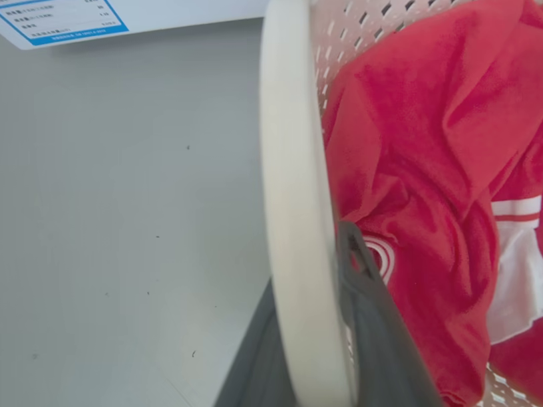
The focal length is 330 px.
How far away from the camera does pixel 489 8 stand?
12.3cm

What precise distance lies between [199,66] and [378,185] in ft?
0.467

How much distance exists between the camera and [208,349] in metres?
0.203

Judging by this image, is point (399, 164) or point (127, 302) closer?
point (399, 164)

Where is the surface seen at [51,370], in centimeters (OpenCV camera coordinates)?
(-12.6, 9.6, 21.0)

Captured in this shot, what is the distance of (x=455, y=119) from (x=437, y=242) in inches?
2.28

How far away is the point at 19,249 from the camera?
217 millimetres

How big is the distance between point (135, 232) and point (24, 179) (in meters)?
0.076

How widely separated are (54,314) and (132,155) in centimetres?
10.3

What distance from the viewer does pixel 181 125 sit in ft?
0.701

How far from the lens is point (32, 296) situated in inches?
8.45

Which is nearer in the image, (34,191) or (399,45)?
(399,45)

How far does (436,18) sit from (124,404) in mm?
264

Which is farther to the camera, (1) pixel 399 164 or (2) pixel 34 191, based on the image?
(2) pixel 34 191

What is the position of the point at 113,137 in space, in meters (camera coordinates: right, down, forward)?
(-0.097, -0.041, 0.217)

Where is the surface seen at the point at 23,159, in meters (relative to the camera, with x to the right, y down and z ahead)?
(-0.151, -0.027, 0.221)

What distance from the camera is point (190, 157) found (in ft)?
0.696

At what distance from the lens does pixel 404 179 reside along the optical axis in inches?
5.83

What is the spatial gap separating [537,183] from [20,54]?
0.315 m

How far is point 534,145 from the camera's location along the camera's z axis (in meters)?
0.130

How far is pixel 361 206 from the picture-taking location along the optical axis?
0.146m
